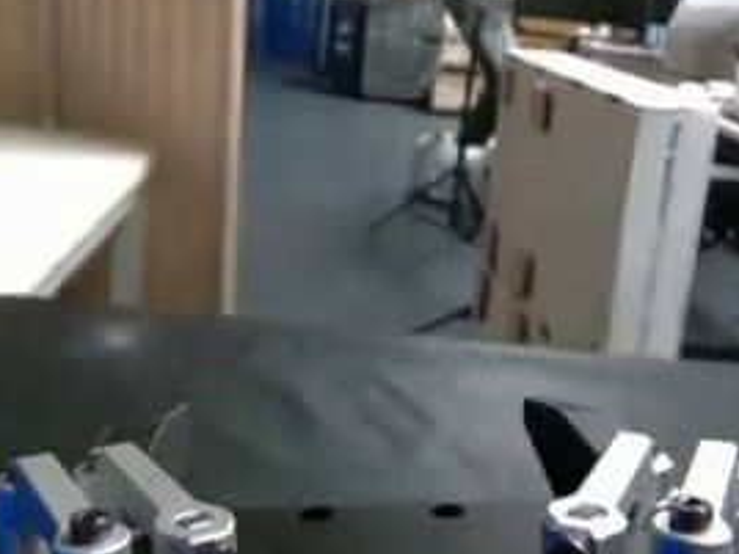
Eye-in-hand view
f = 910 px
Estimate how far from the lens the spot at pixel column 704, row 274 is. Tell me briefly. I'd say 343 cm.
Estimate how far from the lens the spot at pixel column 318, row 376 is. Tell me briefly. I'd say 58 cm.
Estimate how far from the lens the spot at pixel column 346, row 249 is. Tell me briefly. I'd say 330 cm.
